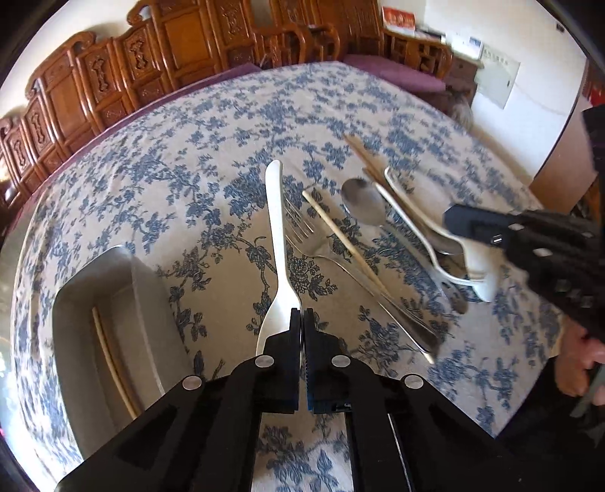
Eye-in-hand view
<question>Tell me the distance from the camera to the grey holder @ <114, 288>. (in metres) Digits only.</question>
<answer>0.17</answer>
<question>Tell me the distance from the camera to the spot at <147, 326>. (in metres) Digits only.</question>
<answer>0.12</answer>
<question>Tell me the distance from the camera to the spot at <466, 321>. (in metres) Digits only.</question>
<answer>0.16</answer>
<question>Tell me the distance from the camera to the spot at <316, 436>. (in metres) Digits only.</question>
<answer>0.13</answer>
<question>Tell me the distance from the camera to the spot at <176, 245>. (in metres) Digits only.</question>
<answer>0.21</answer>
